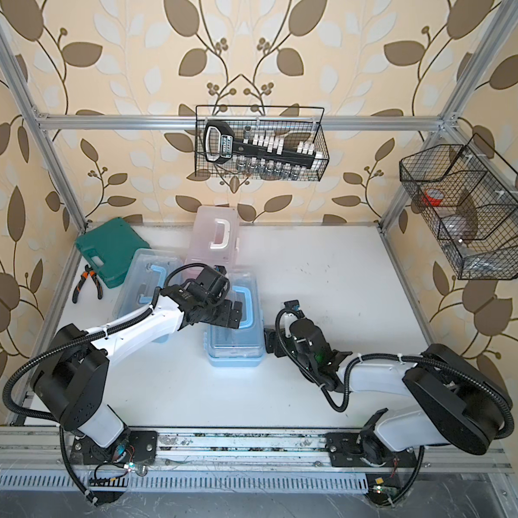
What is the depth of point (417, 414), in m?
0.54
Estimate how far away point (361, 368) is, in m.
0.61
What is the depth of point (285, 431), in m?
0.78
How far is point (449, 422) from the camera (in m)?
0.44
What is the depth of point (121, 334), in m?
0.50
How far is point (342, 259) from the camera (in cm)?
112.8
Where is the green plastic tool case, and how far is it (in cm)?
(115, 243), 111.2 cm
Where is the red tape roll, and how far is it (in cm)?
(432, 197), 82.0 cm
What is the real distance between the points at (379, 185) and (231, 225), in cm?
54.9
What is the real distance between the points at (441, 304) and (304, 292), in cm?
40.3
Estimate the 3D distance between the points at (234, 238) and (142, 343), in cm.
58.1
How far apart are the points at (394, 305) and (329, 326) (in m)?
0.23
